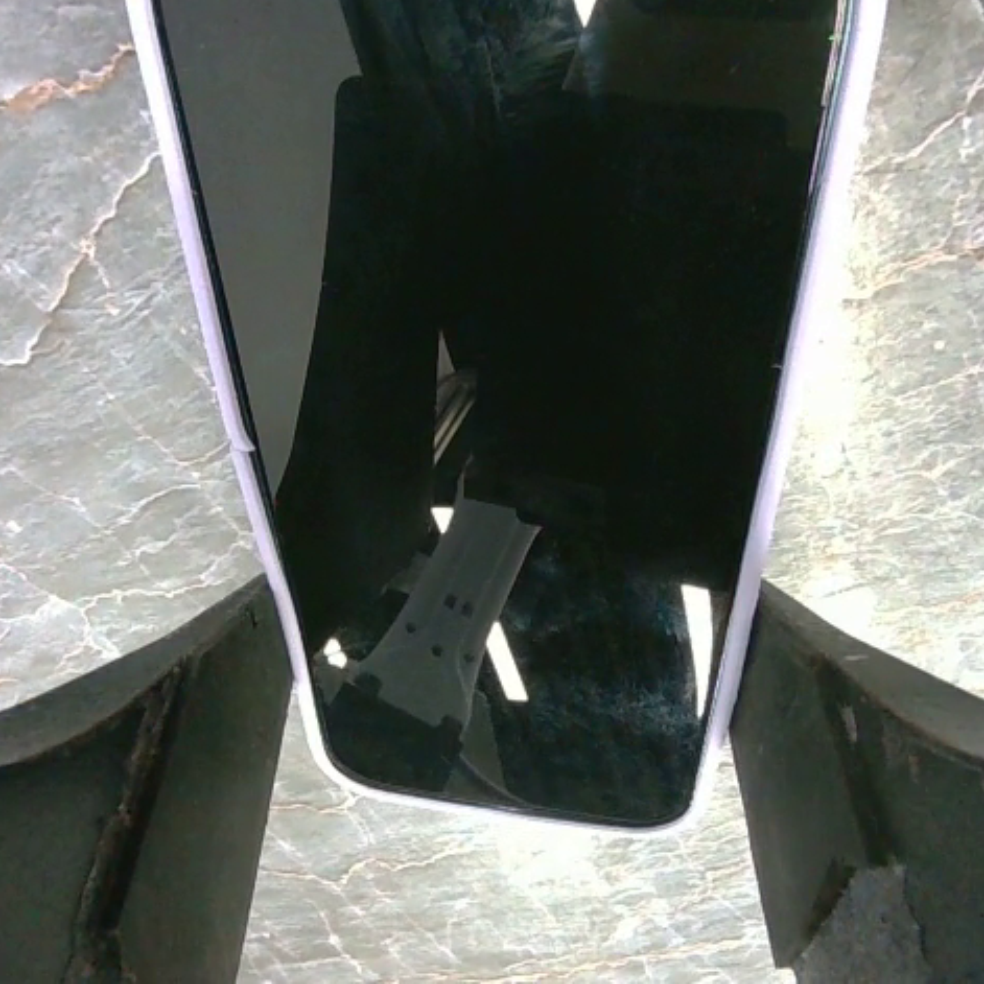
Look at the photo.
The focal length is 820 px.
- distance from fingertips to the pale-edged phone at pixel (508, 358) (m): 0.052
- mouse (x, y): Not in view.
